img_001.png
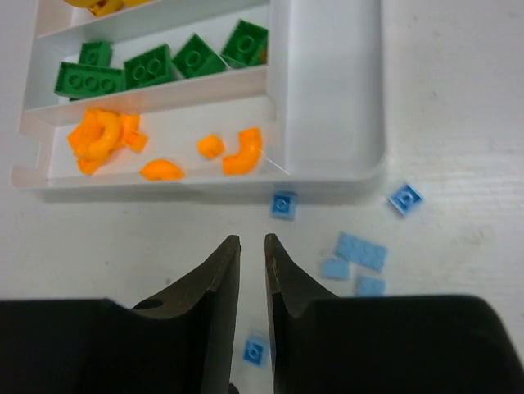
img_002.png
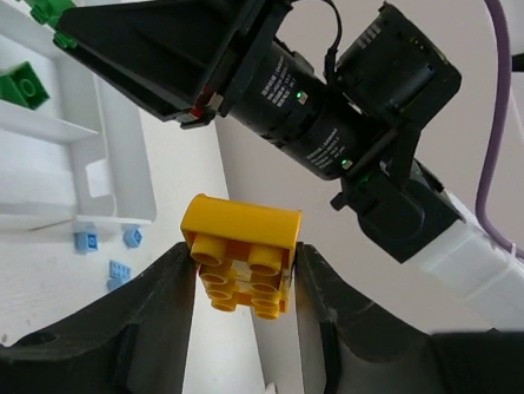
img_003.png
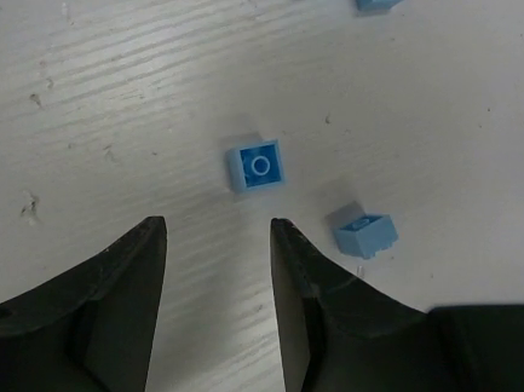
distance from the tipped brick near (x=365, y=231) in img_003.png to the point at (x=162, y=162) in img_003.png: 7.5 cm
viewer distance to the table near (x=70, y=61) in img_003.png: 15.0 cm
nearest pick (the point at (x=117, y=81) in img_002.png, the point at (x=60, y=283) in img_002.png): the point at (x=117, y=81) in img_002.png
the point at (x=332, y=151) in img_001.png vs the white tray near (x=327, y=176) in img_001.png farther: the point at (x=332, y=151) in img_001.png
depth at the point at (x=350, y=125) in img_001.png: 22.8 cm
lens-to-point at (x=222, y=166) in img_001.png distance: 24.7 cm
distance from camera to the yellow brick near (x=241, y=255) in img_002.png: 13.5 cm
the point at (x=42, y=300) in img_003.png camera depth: 8.2 cm
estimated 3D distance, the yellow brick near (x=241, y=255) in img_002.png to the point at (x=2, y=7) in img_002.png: 31.1 cm
